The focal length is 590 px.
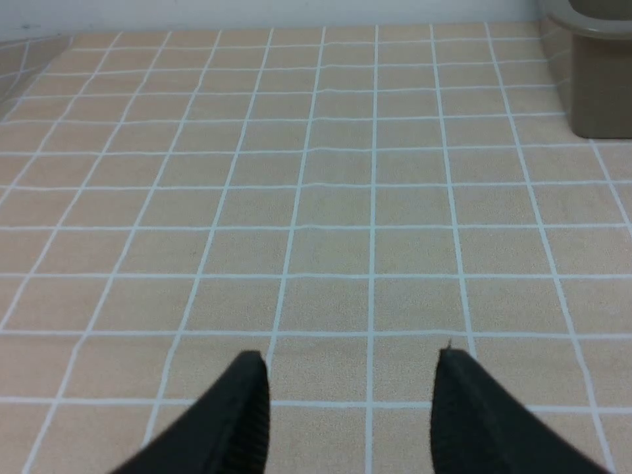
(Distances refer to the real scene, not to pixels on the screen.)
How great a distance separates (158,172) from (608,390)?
28.4 cm

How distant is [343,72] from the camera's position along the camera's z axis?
0.47 metres

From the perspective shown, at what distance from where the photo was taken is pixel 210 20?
55.4 cm

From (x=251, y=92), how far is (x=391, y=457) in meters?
0.30

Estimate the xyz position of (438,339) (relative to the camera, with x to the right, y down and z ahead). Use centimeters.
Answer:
(5.8, 4.9, 28.0)

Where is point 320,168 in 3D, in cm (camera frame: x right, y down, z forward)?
(0.3, -4.4, 38.0)

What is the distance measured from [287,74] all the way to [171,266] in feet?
0.70

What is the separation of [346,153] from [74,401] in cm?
21.8

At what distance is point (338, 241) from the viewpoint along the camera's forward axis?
33.1cm

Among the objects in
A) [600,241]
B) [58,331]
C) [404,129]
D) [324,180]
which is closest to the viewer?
[58,331]

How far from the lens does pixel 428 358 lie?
27.2 centimetres

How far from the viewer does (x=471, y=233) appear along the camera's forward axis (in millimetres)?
330

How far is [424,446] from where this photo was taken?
9.52 inches

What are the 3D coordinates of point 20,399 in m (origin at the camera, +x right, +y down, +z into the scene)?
(-0.132, 0.073, 0.271)

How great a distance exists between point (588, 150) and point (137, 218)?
285mm

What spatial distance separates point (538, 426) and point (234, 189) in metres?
0.30

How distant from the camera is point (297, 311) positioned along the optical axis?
0.973 ft

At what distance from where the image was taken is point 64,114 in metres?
0.44

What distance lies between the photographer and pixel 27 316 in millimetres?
306

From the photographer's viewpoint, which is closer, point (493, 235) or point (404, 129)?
point (493, 235)

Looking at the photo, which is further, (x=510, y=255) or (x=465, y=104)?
(x=465, y=104)

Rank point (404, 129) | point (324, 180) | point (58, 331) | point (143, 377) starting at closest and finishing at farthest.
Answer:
point (143, 377)
point (58, 331)
point (324, 180)
point (404, 129)

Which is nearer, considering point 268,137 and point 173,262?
point 173,262
